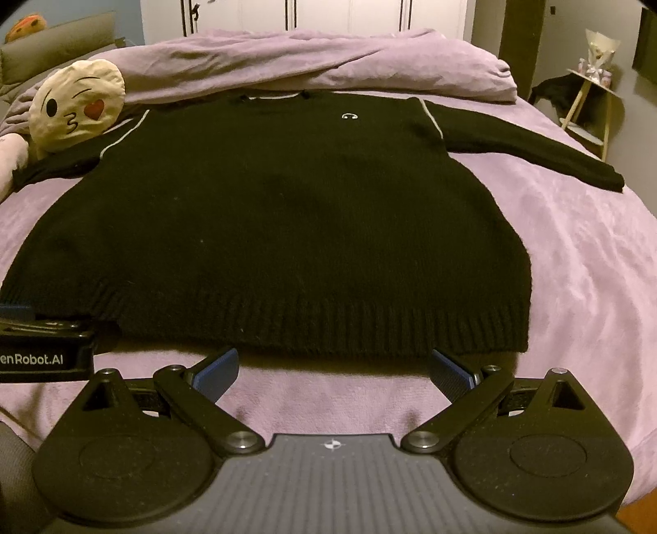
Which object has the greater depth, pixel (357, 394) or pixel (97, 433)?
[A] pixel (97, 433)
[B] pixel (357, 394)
B
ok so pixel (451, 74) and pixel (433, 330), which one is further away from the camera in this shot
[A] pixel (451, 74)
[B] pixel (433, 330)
A
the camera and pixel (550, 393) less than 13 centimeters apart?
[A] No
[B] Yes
B
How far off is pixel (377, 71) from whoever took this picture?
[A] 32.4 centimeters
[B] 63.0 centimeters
B
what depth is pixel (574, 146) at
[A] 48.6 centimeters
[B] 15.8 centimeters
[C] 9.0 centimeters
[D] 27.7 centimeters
A
